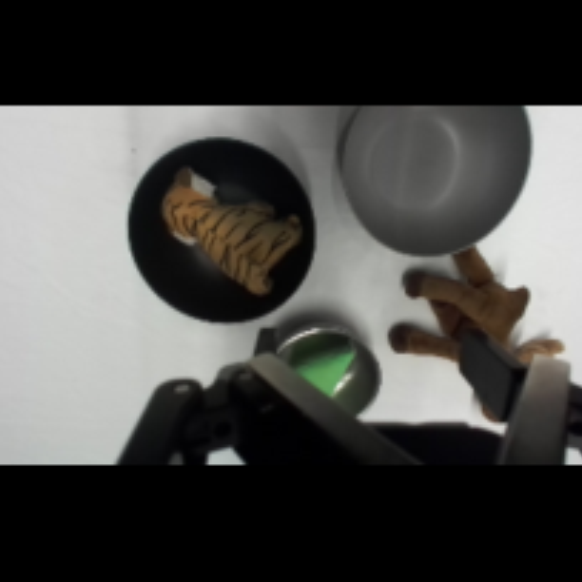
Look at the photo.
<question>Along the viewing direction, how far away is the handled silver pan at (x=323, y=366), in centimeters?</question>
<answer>35.8 centimeters</answer>
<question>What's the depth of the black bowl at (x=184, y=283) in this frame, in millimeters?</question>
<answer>370 millimeters</answer>
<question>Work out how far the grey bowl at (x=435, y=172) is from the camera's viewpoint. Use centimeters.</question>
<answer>37.0 centimeters</answer>
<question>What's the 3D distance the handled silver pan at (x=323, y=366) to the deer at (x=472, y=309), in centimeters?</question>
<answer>16.9 centimeters</answer>
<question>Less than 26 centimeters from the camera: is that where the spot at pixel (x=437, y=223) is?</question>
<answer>no</answer>
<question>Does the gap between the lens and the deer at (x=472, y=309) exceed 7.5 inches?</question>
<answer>yes</answer>
